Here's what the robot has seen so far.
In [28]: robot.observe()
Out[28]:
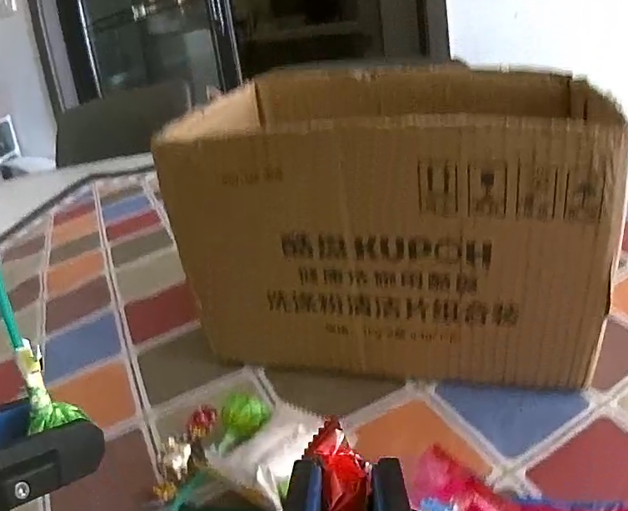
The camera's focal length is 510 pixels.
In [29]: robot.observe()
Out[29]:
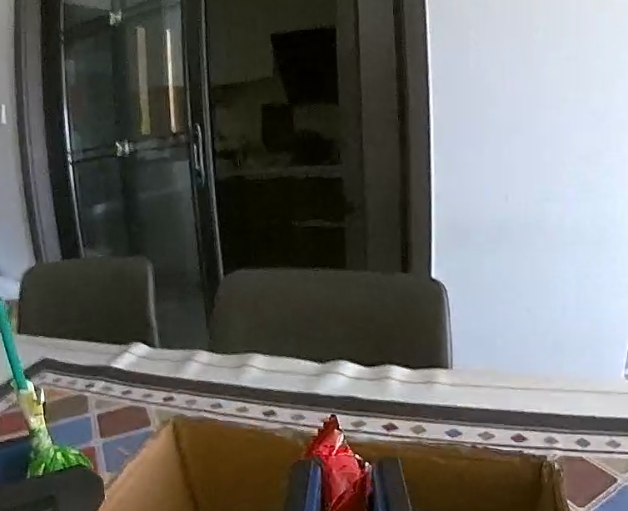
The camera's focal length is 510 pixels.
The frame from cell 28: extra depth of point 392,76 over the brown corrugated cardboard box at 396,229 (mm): 103
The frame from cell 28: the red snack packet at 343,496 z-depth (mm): 105
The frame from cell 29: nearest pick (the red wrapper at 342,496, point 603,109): red wrapper at 342,496
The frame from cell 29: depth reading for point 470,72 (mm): 1244
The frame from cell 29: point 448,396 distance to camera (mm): 596
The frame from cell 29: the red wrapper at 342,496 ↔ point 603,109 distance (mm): 1363
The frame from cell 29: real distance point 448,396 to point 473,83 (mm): 940
